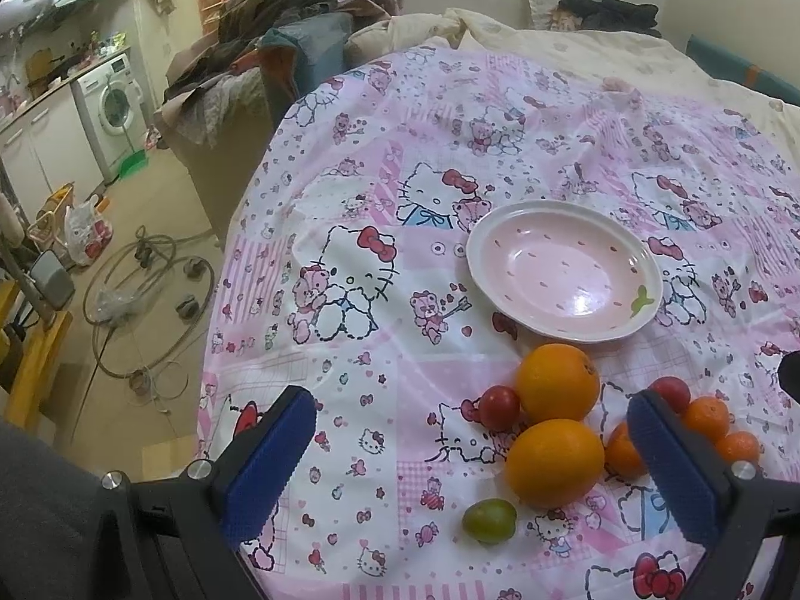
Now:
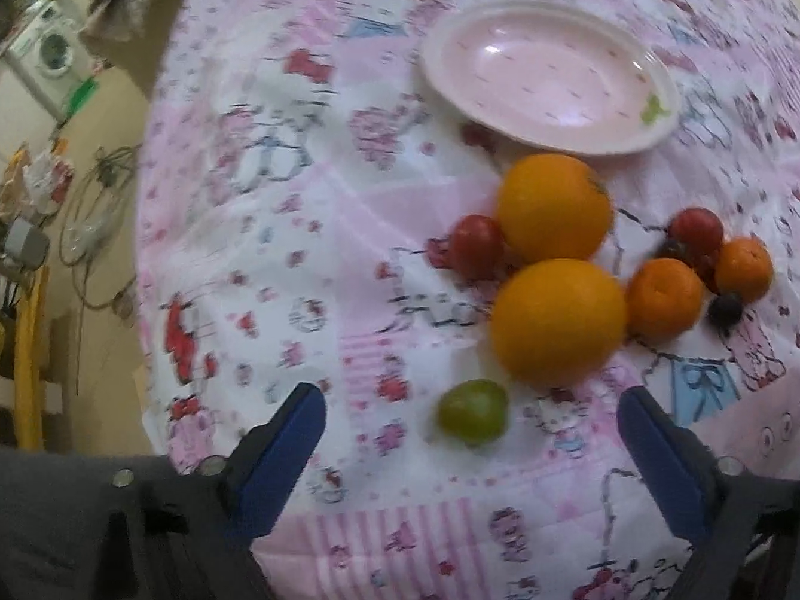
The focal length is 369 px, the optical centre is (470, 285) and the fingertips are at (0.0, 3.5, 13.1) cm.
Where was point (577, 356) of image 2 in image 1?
[569, 483]
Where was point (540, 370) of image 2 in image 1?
[540, 491]
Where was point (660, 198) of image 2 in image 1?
[641, 371]
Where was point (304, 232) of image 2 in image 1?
[374, 382]
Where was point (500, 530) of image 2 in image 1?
out of view
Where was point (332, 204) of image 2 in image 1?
[395, 365]
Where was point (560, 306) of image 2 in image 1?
[557, 449]
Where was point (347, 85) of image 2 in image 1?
[407, 268]
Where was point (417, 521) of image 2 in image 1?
[439, 595]
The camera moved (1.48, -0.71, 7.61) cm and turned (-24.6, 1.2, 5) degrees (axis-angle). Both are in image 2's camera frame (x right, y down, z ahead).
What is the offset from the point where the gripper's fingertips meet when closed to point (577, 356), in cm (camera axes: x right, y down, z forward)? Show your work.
Match in image 1: (569, 483)
Lens distortion: too large to triangulate
Estimated depth ≈ 14.3 cm
Right of the camera ≈ 4.3 cm
Down from the camera ≈ 2.9 cm
From the fingertips = (right, down, depth) - fingertips = (4.3, 2.9, 14.3) - (0.0, 3.5, 13.1) = (4.3, -0.6, 1.2) cm
Would closing now pinch that exact spot? maybe
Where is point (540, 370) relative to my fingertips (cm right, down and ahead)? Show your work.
Match in image 1: (540, 491)
Lens distortion: too large to triangulate
Estimated depth ≈ 14.8 cm
Right of the camera = (x - centre x) × depth / focal length = (540 - 470) × 14.8 / 369 = 2.8 cm
Down from the camera = (y - centre y) × depth / focal length = (370 - 285) × 14.8 / 369 = 3.4 cm
From the fingertips = (right, down, depth) - fingertips = (2.8, 3.4, 14.8) - (0.0, 3.5, 13.1) = (2.8, -0.1, 1.7) cm
Would closing now pinch that exact spot? no
